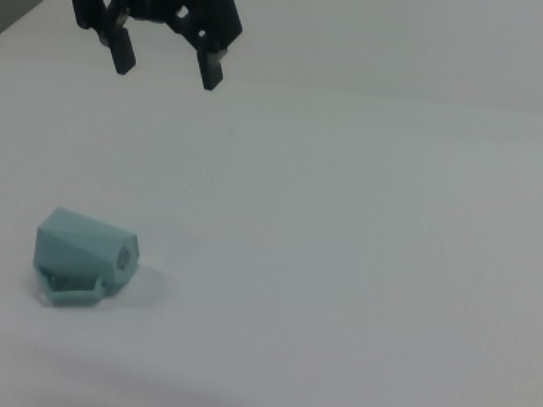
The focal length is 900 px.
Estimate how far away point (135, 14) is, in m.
0.726
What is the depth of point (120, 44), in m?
0.768
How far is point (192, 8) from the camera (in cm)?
71.9
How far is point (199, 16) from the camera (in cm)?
71.6
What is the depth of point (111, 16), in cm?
73.3
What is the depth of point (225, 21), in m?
0.707
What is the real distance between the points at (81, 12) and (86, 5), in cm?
1.1
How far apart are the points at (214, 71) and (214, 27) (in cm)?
4.8
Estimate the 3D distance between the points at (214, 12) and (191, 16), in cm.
3.2
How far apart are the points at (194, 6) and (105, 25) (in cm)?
8.4
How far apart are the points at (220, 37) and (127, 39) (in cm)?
11.9
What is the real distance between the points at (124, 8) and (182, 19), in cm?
5.9
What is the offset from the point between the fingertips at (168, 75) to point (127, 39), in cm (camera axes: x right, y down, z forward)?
-3.7, -3.3, 1.1
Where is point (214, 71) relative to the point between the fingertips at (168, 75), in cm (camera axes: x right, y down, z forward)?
4.1, -0.1, -4.0
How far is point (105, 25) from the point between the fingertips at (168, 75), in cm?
6.8
